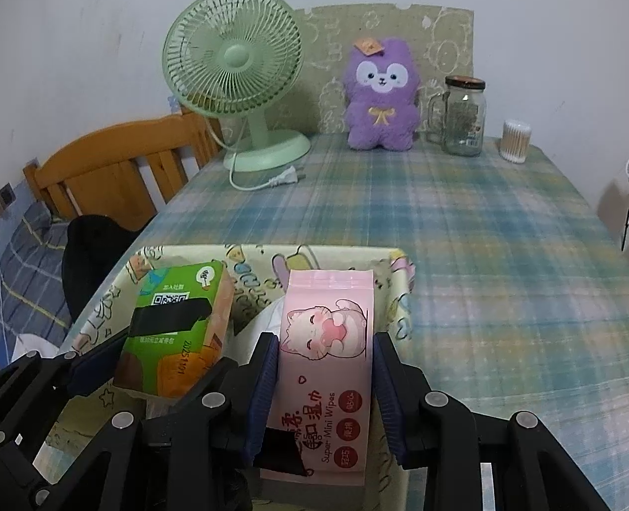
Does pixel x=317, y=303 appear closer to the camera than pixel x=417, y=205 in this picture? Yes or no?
Yes
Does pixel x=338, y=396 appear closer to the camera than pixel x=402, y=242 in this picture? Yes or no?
Yes
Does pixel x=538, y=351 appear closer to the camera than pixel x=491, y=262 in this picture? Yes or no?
Yes
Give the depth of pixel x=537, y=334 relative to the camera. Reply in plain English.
It's 21.0 centimeters away.
